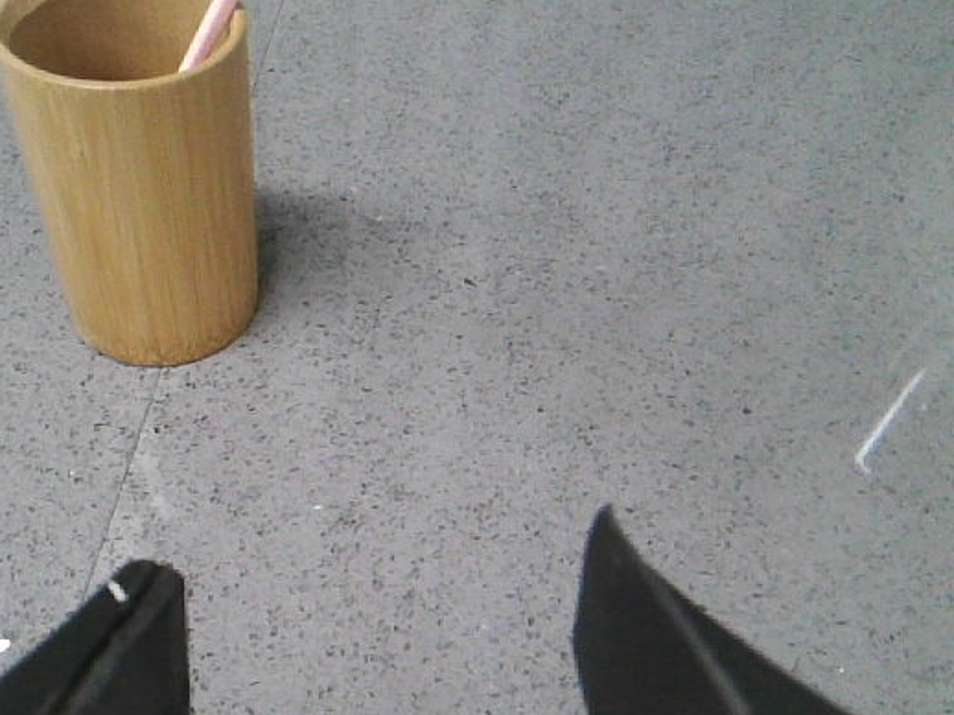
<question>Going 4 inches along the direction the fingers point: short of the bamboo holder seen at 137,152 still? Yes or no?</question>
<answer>yes</answer>
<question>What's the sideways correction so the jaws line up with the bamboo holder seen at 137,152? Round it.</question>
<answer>left: 3 inches</answer>
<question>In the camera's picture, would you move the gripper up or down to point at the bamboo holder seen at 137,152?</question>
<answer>up</answer>
